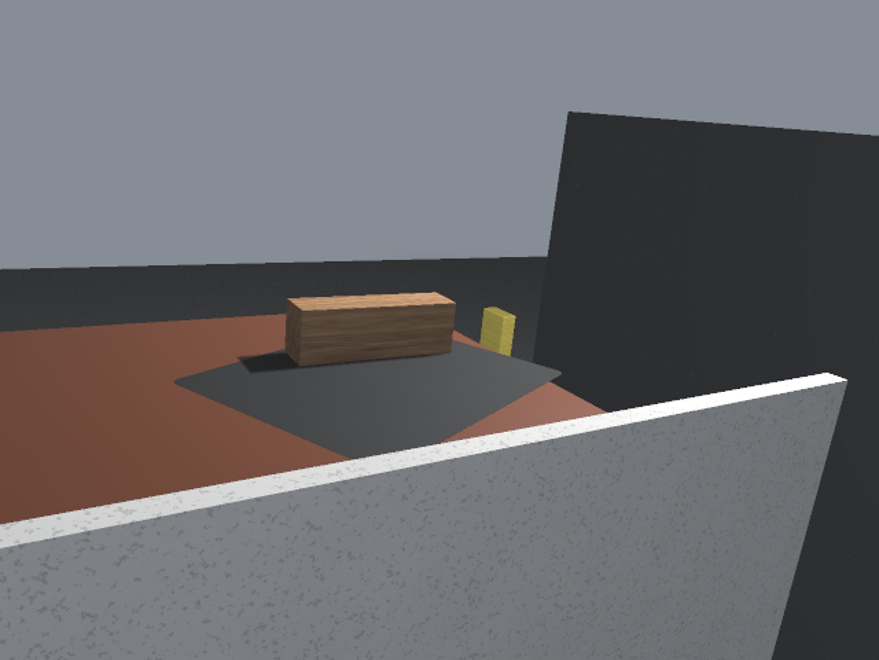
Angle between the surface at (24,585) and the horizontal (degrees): 90
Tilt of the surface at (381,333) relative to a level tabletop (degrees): 90
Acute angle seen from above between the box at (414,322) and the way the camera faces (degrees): 58
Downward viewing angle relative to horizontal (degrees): 16
